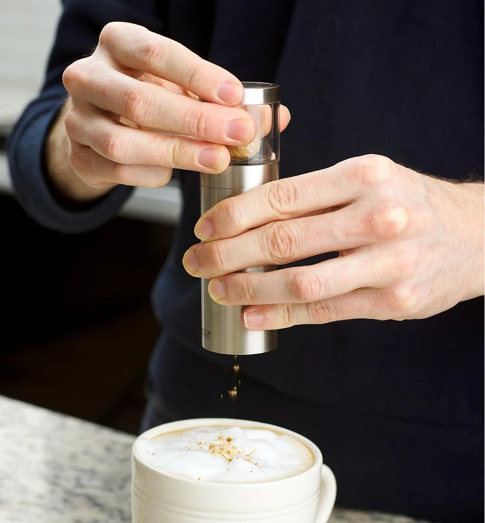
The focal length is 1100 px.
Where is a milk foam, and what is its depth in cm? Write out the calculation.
Pixel: (226, 454)
Opposite edges: (136, 451), (312, 457)
Size in pixels = √((312 - 136)² + (457 - 451)²) = 176 px
Physical size ≈ 8.2 cm
Distance = focal length · physical size / size in pixels = 1100 · 8.2 / 176 = 51.2 cm
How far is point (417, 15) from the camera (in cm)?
64.3
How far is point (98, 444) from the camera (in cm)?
70.4
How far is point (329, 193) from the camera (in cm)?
49.5
